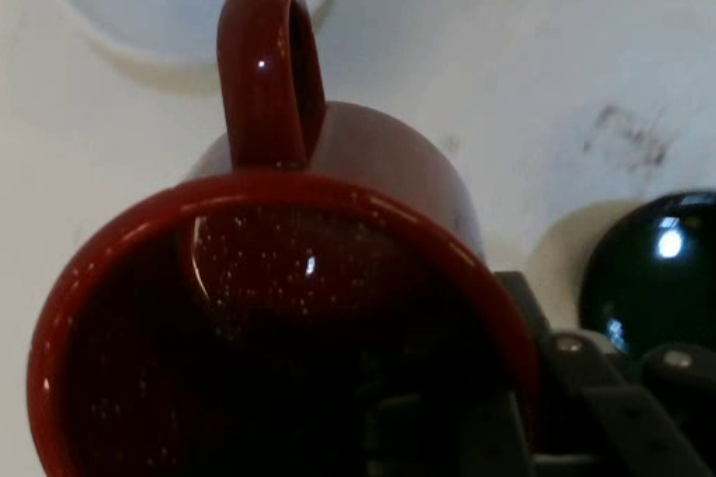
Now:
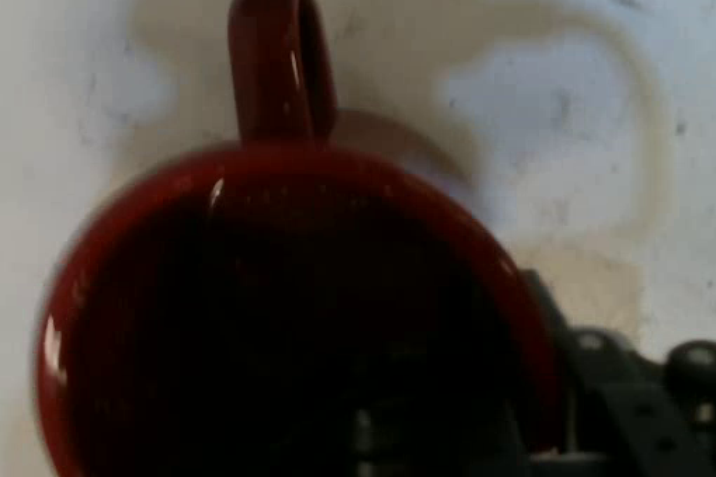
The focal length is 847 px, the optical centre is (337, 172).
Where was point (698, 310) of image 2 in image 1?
hidden
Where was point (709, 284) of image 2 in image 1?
hidden
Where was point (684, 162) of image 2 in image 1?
hidden
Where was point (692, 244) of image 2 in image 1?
hidden
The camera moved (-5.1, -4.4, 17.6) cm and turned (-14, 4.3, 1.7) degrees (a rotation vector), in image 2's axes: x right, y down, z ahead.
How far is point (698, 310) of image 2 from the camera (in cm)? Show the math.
Match in image 1: hidden, so can't triangulate
Estimated depth ~ 24.0 cm
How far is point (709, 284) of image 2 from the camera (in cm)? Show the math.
Match in image 1: hidden, so can't triangulate
Estimated depth ~ 23.7 cm
